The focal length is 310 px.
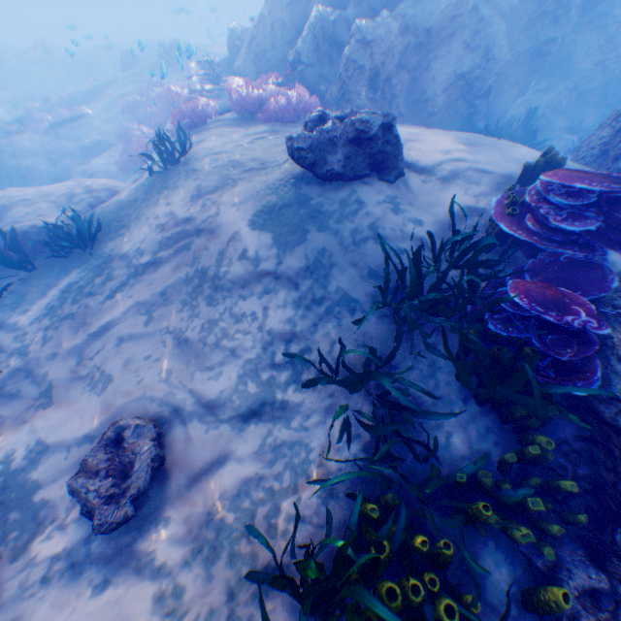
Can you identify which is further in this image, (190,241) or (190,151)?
(190,151)

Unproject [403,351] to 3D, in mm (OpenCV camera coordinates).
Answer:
(1315, 585, 4406)

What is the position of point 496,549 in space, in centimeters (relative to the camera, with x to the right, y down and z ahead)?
(189, 243, 315)

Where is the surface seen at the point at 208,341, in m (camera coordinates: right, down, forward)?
(-1.53, 0.46, 4.64)

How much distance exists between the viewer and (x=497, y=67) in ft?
33.7

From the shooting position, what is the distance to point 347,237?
5.04 meters

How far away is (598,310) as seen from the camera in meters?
3.81

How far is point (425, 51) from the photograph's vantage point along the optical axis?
32.1 ft

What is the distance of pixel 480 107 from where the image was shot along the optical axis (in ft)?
35.7

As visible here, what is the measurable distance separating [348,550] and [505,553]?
1.79m

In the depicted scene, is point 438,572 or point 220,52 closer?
point 438,572

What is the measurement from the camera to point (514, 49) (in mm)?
11117

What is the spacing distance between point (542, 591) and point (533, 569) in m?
0.46

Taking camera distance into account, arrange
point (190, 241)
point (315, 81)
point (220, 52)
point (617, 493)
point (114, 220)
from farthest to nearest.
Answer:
point (220, 52)
point (315, 81)
point (114, 220)
point (190, 241)
point (617, 493)

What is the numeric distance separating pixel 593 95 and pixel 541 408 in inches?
748

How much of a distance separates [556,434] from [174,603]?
4.40 metres

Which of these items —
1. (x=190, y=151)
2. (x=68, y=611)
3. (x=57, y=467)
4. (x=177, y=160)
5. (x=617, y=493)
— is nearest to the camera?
(x=68, y=611)

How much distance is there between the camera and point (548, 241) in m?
4.13

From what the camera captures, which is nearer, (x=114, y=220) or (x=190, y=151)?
(x=114, y=220)

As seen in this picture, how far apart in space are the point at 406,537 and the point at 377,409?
4.47 ft

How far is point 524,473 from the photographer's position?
3.53 metres

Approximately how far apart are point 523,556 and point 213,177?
24.3 ft

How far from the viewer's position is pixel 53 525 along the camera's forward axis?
3.65m
